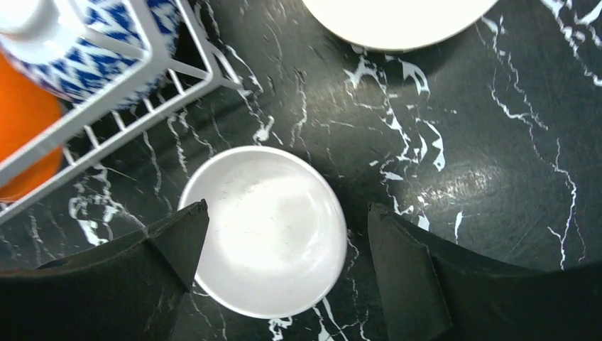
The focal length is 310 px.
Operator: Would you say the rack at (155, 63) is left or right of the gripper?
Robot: left
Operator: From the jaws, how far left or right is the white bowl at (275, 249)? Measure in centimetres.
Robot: left: 1.2
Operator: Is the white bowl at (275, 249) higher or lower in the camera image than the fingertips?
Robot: lower
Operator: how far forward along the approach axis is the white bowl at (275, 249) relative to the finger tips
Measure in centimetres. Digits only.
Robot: 2.4
